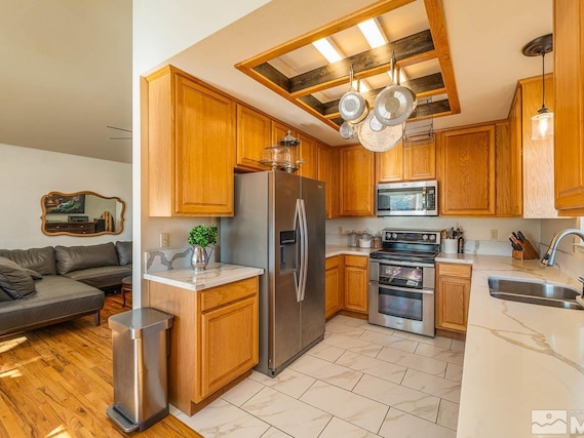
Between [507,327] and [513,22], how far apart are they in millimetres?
1495

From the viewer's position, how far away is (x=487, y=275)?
2.03 m

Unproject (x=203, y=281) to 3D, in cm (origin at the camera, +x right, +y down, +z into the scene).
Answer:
(-58, 42, 183)

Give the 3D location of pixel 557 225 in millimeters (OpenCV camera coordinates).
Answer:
(2217, 52, 2173)

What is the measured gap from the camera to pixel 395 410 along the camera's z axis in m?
1.82

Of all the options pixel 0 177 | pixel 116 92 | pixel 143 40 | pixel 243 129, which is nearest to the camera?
pixel 143 40

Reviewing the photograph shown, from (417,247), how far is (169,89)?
10.1 ft

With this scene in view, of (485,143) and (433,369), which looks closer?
(433,369)

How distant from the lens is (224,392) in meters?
2.06

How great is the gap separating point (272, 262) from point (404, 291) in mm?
1710

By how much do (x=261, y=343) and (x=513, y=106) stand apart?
2.97m

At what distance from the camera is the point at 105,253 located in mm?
5125

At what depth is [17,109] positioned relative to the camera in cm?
338

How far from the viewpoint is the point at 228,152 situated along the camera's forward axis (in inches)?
91.8

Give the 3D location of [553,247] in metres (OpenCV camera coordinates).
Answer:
(1.31, 0.14, 1.30)

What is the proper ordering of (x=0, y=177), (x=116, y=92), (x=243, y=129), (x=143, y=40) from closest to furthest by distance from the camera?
(x=143, y=40), (x=243, y=129), (x=116, y=92), (x=0, y=177)

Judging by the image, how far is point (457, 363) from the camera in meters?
2.38

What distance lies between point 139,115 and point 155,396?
199cm

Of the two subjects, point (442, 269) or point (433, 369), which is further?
point (442, 269)

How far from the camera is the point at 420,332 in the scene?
2.93m

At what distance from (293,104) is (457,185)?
6.75ft

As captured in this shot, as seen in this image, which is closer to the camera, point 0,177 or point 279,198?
point 279,198

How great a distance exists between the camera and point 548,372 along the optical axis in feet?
2.53
